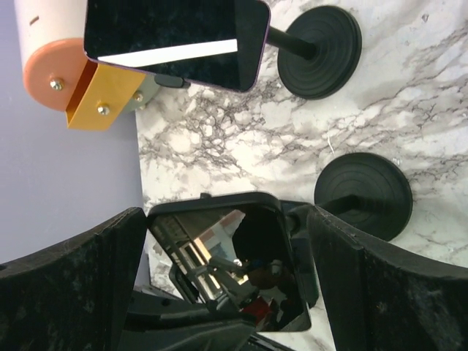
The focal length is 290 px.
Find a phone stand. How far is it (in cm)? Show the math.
Position in the image: (319, 54)
Endpoints: (278, 71), (360, 34)
Size in pixels = sqrt((360 - 278)^2 + (71 - 34)^2) = 90 px
Physical size: about 11.0 cm
Depth = focal length * physical size / size in pixels = 290 * 11.0 / 90 = 35.4 cm
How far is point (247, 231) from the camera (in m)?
0.157
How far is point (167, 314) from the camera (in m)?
0.237
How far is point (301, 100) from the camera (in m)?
0.392
